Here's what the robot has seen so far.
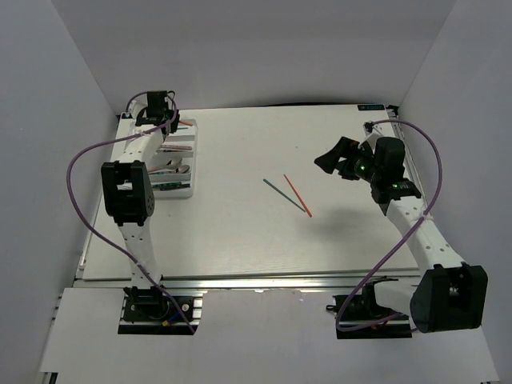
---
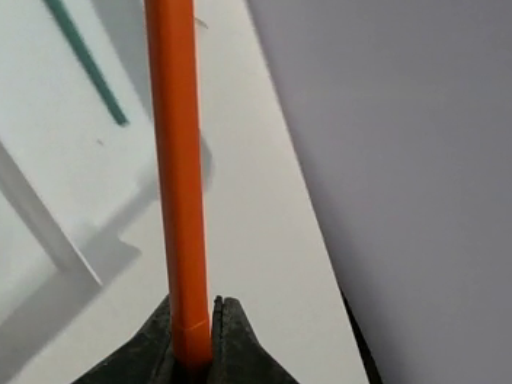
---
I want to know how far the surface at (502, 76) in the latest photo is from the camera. 27.6 centimeters
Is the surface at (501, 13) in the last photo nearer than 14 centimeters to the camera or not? no
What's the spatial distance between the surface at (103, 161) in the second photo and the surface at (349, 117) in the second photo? 15.2 centimeters
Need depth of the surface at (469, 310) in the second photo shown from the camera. 39.3 centimeters
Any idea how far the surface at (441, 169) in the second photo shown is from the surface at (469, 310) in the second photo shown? 12.0 centimeters
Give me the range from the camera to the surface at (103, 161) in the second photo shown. 27.0 centimeters
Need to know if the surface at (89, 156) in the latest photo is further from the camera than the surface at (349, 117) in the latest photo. no
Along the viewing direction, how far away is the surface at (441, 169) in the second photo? 33.2 centimeters
